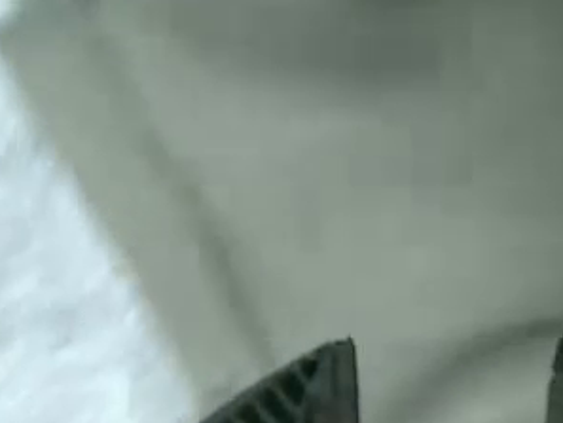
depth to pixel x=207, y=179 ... 18.9 centimeters
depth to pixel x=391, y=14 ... 17.3 centimeters
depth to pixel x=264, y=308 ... 19.8 centimeters
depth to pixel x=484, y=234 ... 18.4 centimeters
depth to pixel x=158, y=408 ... 21.0 centimeters
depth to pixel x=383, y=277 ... 19.1 centimeters
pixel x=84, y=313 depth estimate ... 20.3 centimeters
